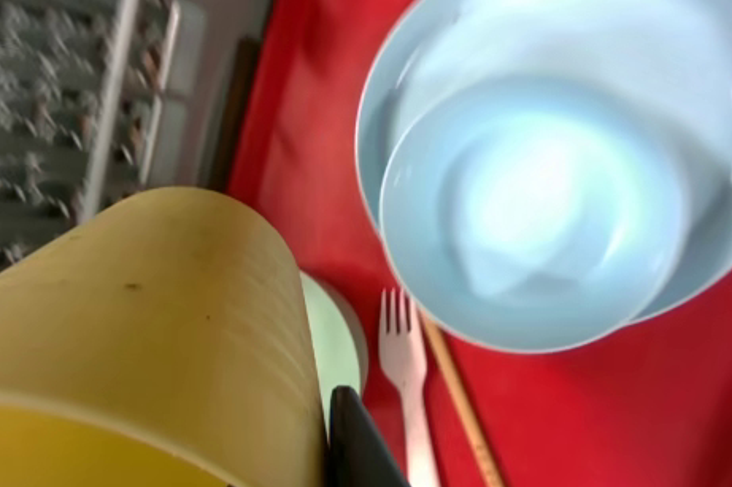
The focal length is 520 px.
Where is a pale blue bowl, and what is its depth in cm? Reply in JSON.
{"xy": [537, 197], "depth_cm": 25.5}
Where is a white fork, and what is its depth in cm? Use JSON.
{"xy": [404, 354], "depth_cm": 28.2}
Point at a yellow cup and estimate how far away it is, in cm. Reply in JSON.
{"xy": [104, 387], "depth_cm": 5.6}
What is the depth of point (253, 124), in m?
0.318
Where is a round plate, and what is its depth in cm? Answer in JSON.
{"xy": [629, 16], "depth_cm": 23.4}
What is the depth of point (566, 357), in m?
0.252
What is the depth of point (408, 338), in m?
0.280
